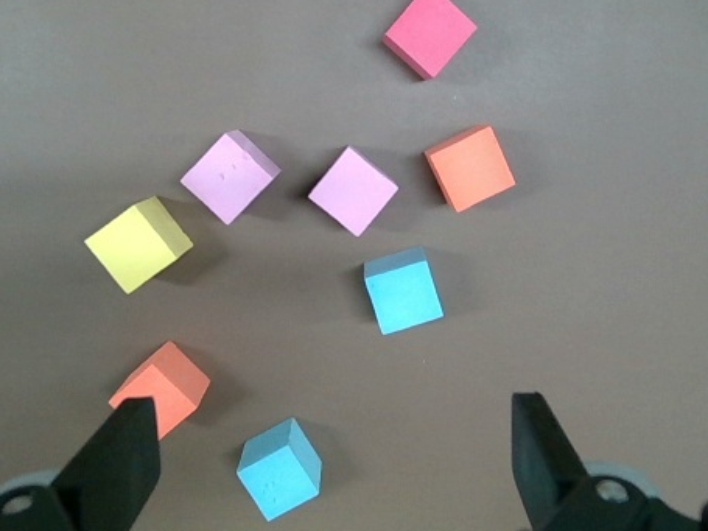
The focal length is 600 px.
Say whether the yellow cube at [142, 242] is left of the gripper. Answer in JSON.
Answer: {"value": true}
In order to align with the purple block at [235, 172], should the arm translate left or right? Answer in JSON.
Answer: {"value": "left"}
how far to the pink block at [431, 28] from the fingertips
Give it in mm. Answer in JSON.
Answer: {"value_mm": 426}
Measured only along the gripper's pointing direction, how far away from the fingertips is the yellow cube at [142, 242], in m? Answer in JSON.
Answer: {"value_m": 0.387}
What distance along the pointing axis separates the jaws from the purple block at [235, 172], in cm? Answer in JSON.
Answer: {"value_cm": 38.9}
